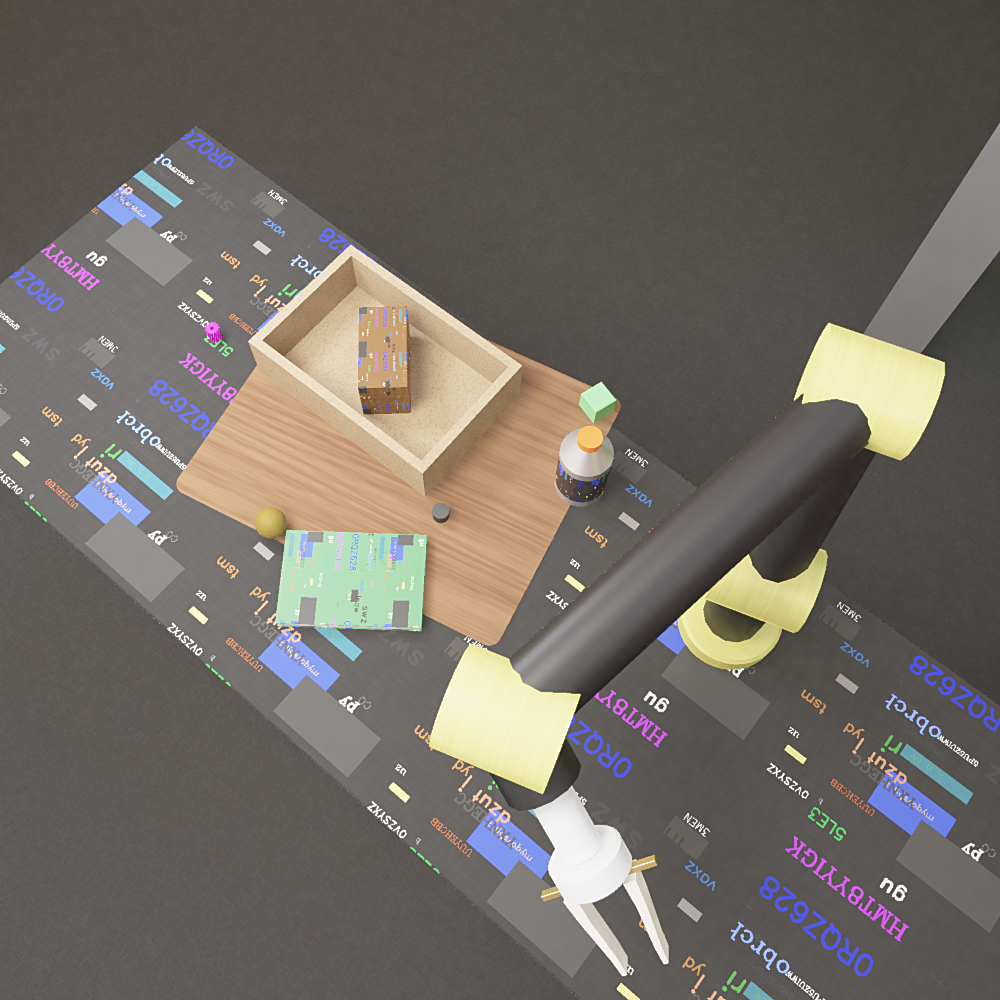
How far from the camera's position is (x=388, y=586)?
4.152 ft

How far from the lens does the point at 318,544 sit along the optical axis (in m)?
1.285

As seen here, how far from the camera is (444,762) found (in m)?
1.199

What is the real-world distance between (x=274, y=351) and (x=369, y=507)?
0.239 m

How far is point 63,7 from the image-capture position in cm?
282.2

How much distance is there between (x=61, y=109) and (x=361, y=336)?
1.851 meters

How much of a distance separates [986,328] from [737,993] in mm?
1905

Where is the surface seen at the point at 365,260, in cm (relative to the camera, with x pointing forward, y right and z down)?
(138.4, -18.3, -32.7)

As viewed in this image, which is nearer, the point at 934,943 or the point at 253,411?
the point at 934,943

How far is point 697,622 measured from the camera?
1236mm

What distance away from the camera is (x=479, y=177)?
2.620 metres

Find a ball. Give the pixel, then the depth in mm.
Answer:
[270, 522], 1271 mm

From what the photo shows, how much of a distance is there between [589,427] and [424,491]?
0.238 meters

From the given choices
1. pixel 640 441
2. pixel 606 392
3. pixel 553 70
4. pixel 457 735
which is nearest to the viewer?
pixel 457 735

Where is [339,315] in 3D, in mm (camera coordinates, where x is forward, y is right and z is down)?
(1433, -227, -261)

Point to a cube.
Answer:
(597,402)

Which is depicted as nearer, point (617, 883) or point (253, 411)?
point (617, 883)

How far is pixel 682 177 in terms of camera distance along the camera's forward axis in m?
2.633

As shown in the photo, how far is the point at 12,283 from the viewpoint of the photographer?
56.99 inches
